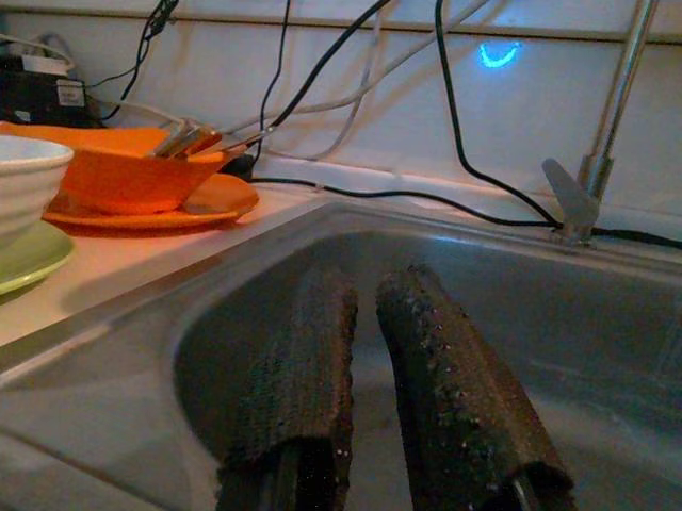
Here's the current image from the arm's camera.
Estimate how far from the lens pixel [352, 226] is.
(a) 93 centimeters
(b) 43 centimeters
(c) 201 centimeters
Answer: (b)
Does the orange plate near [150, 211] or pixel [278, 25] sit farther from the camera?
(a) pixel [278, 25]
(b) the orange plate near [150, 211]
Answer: (a)
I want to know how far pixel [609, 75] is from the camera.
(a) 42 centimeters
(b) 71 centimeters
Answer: (a)
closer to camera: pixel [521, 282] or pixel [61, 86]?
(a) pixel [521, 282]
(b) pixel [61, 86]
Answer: (a)
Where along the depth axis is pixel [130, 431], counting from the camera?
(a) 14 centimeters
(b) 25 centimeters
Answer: (a)
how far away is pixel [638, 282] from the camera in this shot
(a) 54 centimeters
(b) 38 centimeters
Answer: (b)
